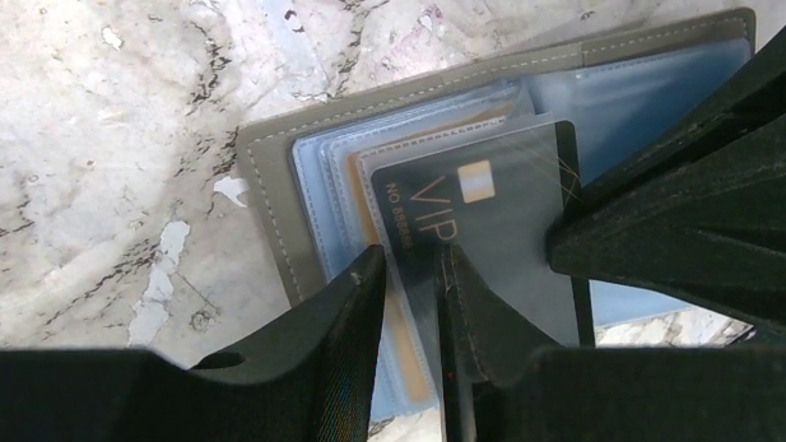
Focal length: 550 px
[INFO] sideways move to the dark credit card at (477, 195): Right 19 mm.
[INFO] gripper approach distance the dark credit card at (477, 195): 13 mm.
